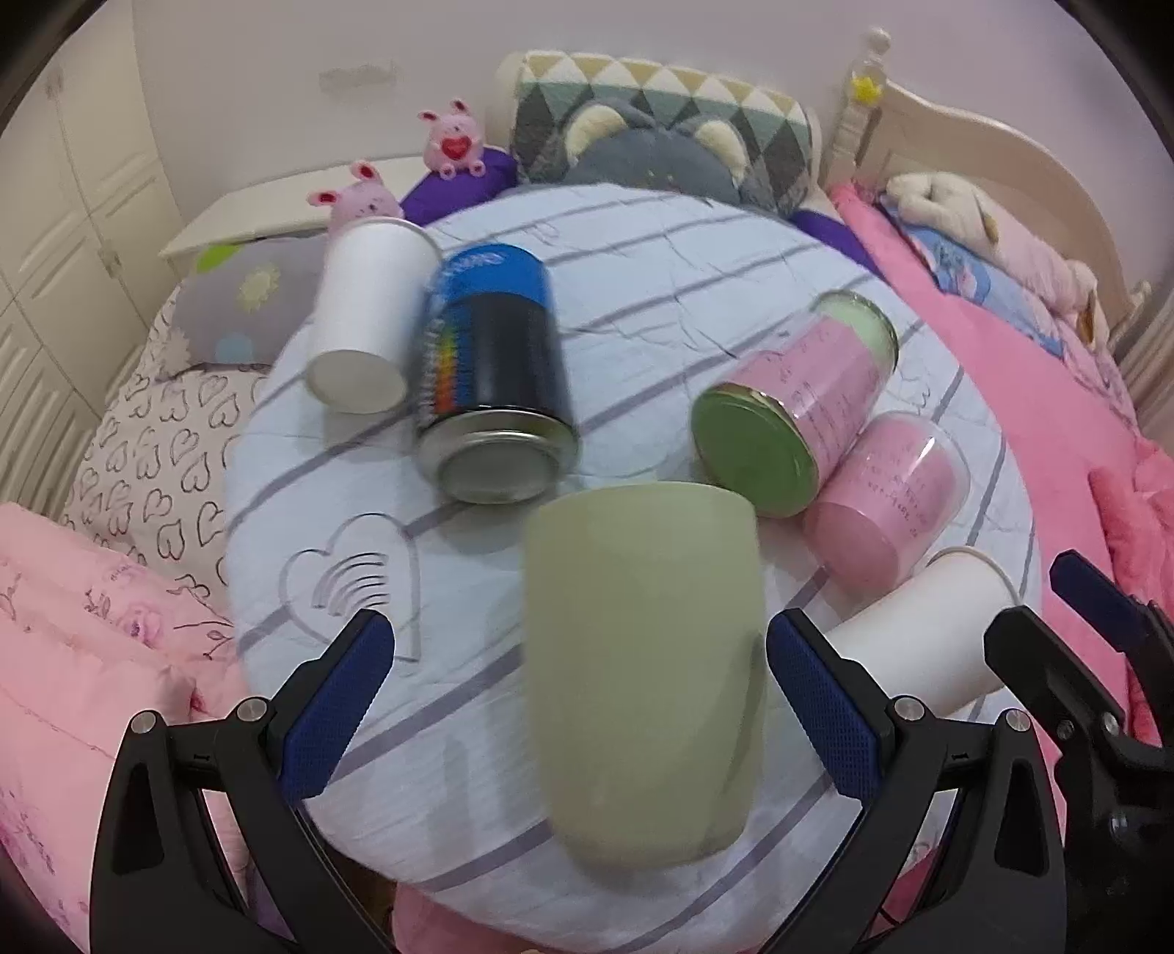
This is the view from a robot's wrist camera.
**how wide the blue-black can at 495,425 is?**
roughly 6.0 centimeters

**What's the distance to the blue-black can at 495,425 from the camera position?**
roughly 15.2 centimeters

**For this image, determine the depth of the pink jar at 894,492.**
roughly 15.2 centimeters

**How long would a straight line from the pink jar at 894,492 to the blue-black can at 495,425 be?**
roughly 15.9 centimeters

